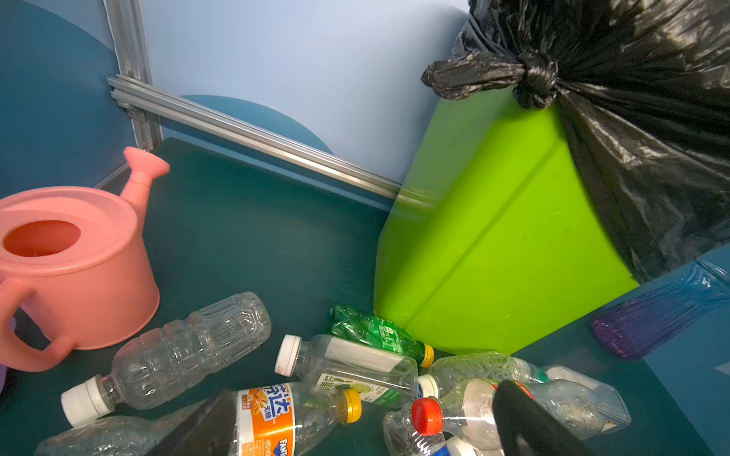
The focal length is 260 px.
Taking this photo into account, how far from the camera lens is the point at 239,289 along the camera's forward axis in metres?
0.346

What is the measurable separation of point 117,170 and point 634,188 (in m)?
0.688

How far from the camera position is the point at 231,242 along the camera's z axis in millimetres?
390

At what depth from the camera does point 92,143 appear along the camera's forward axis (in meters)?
0.400

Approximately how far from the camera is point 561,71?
159mm

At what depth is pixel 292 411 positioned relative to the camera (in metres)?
0.228

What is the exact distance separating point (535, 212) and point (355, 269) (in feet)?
0.926

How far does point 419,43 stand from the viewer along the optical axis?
0.399 metres

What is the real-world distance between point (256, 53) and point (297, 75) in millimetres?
69

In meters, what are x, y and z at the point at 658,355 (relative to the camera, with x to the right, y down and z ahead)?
(0.680, 0.224, 0.576)

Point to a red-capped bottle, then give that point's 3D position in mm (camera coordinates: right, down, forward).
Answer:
(466, 414), at (105, 152, 250)

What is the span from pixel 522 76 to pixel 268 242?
36.9 centimetres

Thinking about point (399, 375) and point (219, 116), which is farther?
point (219, 116)

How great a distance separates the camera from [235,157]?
524 mm

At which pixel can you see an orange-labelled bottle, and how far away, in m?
(268, 418), 0.217 m

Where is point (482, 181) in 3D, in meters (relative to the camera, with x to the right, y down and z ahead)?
(0.108, -0.054, 0.223)

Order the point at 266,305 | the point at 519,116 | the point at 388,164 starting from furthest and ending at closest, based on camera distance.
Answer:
the point at 388,164
the point at 266,305
the point at 519,116

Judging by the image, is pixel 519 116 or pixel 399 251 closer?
pixel 519 116

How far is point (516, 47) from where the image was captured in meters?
0.178
